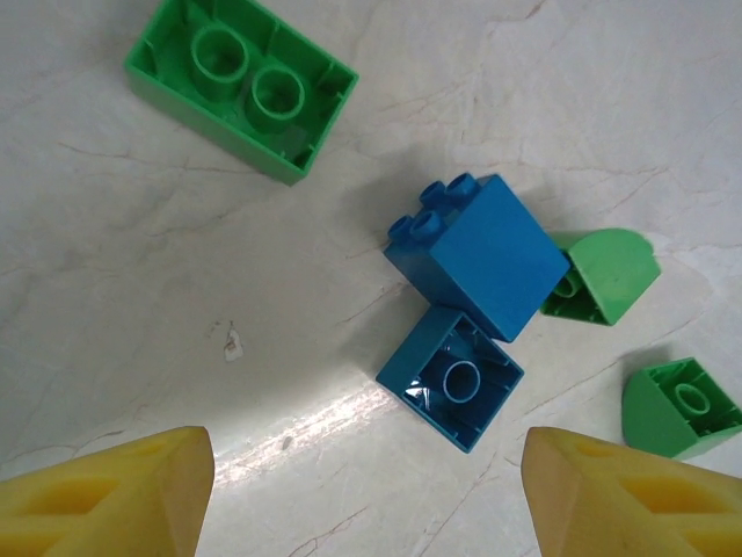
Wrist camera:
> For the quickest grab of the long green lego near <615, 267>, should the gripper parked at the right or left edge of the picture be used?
right
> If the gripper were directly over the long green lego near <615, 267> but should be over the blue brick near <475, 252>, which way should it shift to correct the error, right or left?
left
